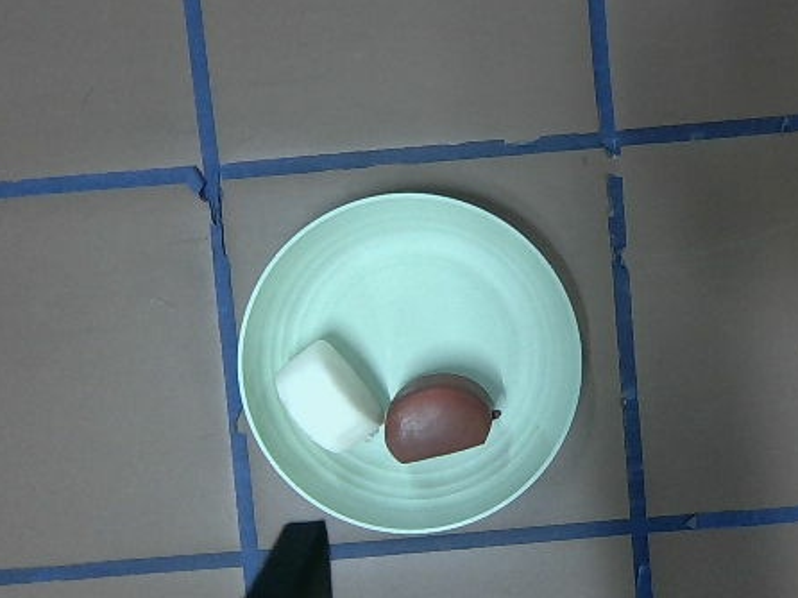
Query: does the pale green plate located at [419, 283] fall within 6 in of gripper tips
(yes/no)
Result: No.
